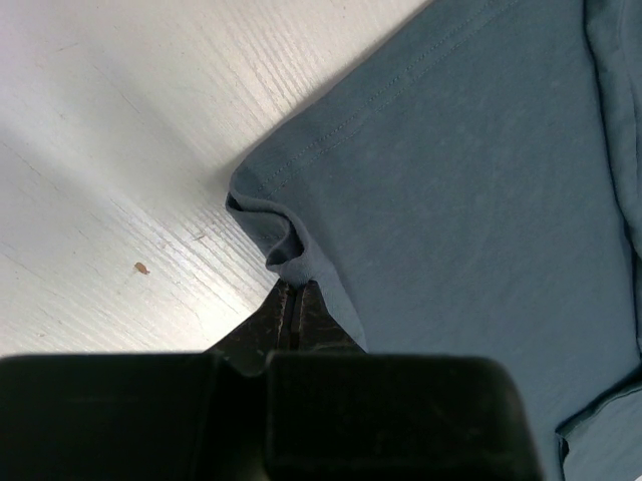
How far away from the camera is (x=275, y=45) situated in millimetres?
149

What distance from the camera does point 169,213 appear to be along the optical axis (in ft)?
0.550

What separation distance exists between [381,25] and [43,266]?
0.170 metres

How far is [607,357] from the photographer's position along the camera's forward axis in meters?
0.332

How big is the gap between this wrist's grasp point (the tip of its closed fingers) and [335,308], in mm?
61

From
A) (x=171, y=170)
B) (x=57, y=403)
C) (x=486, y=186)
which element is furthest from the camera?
(x=486, y=186)

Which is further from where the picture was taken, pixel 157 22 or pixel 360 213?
pixel 360 213

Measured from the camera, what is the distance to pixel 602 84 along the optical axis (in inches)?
8.21

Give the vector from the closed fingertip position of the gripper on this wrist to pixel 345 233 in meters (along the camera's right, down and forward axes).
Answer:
(0.022, -0.022, 0.051)

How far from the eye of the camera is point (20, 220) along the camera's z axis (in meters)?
0.152

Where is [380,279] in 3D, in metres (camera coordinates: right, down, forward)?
(0.038, 0.019, 0.220)

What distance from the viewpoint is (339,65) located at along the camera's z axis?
0.525ft

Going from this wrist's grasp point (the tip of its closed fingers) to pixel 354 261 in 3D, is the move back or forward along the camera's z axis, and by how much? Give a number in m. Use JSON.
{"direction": "forward", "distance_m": 0.060}

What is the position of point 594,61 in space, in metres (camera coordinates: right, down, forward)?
(0.146, -0.095, 0.202)

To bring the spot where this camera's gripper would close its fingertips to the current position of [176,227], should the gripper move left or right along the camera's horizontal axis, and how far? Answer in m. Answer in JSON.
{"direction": "left", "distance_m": 0.055}

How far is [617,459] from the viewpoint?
43.2 cm

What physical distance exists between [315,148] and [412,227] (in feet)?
0.238

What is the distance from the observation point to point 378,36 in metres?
0.159

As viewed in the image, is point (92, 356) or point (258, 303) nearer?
point (92, 356)

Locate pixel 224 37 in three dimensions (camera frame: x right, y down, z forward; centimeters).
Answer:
(-3.3, -7.6, 14.3)

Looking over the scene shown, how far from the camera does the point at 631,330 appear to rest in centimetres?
32.5

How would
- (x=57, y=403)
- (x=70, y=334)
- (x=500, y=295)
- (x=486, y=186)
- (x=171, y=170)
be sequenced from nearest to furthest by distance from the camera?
(x=57, y=403) < (x=171, y=170) < (x=70, y=334) < (x=486, y=186) < (x=500, y=295)

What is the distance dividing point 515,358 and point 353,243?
181 millimetres

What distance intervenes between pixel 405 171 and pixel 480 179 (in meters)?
0.048

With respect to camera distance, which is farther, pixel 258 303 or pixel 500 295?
pixel 500 295

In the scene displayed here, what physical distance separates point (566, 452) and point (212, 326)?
1.264 ft

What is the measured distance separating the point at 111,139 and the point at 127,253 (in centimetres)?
4.9
